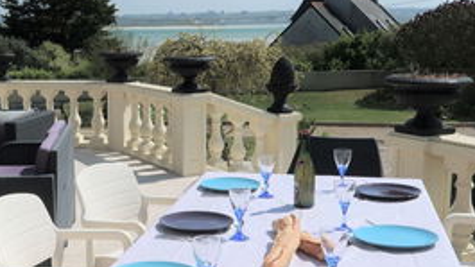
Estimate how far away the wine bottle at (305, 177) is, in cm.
326.6
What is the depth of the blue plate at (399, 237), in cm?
275.6
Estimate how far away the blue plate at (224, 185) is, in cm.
371.0
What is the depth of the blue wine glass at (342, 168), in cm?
326.6
